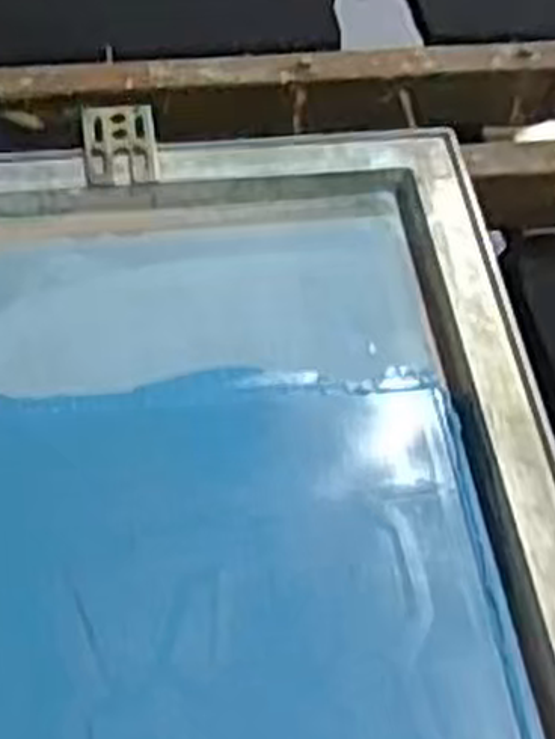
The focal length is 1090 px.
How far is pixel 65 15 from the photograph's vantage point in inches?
45.77

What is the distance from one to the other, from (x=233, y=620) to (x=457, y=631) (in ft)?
0.440

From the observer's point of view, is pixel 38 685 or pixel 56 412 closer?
pixel 38 685

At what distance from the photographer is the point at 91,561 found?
65.1 cm

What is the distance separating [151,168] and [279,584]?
13.85 inches

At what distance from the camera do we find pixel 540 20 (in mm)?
1224

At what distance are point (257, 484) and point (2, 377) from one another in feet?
0.637

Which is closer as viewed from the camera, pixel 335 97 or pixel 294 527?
pixel 294 527

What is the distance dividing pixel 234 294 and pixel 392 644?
0.959 feet

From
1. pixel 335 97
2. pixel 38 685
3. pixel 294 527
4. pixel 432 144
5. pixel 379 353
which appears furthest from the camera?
pixel 335 97

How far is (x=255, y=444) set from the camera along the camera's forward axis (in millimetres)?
703

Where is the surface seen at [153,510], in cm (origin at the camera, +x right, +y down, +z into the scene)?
(-7.7, 8.8, 67.1)

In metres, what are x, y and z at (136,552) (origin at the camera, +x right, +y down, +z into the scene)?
(-0.086, 0.111, 0.654)

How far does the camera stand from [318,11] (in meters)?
1.211

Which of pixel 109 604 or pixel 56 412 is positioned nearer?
pixel 109 604

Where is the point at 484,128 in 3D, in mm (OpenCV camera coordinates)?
(185, -210, 1044)

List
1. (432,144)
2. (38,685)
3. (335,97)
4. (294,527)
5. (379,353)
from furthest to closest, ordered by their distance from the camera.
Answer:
(335,97)
(432,144)
(379,353)
(294,527)
(38,685)

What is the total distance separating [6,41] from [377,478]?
2.185 ft

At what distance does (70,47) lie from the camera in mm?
1147

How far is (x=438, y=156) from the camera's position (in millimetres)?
856

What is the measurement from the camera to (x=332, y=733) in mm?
587

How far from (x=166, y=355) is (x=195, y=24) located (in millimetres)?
544

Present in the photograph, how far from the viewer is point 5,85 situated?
0.969 m
